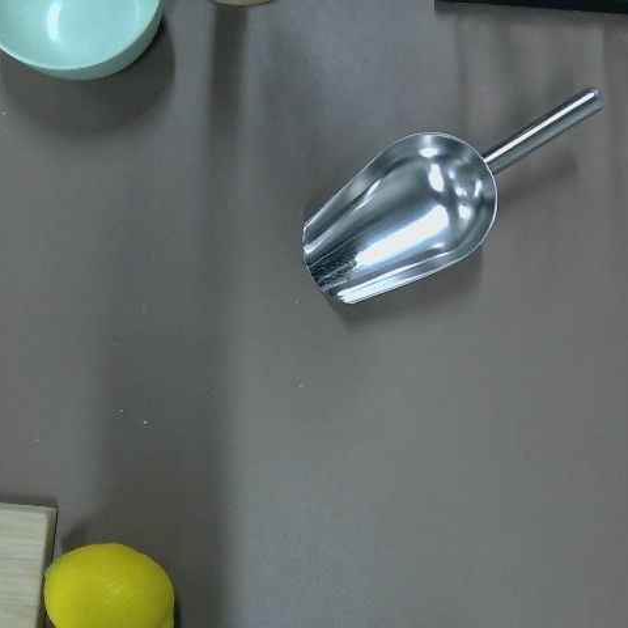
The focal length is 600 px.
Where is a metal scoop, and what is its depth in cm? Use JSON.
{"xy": [415, 212], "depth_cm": 44.6}
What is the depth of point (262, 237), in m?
0.466
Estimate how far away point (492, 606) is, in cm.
44.5
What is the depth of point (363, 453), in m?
0.453
